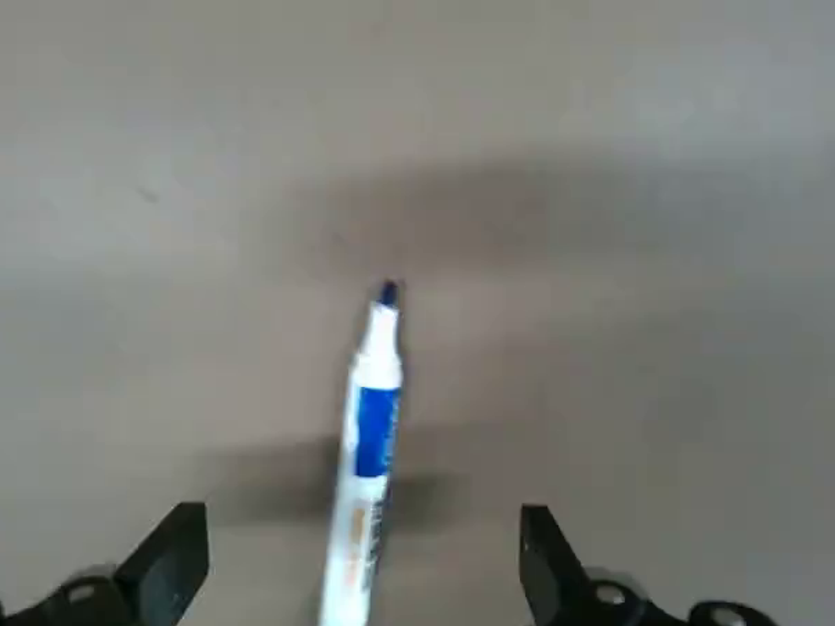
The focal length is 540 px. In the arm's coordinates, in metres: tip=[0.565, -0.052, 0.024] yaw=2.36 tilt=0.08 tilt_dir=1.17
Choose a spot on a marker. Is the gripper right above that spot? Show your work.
Marker: pixel (365, 458)
Spot straight below the gripper: (368, 492)
Offset right in the image ≈ -0.001 m
Offset up in the image ≈ 0.013 m
Image right, in the arm's axes = (cos(yaw), sin(yaw)) = (cos(2.36), sin(2.36)) = (-0.710, 0.704)
Image up, in the arm's axes = (-sin(yaw), cos(yaw)) = (-0.704, -0.710)
Move = offset right × image right + offset up × image up = -0.001 × (-0.710, 0.704) + 0.013 × (-0.704, -0.710) = (-0.008, -0.010) m
New position = tip + move = (0.565, -0.052) + (-0.008, -0.010) = (0.557, -0.062) m
Length of the move = √((-0.008)² + (-0.010)²) = 0.013 m
Lined up (within 0.02 m)? 0.013 < 0.02, so yes
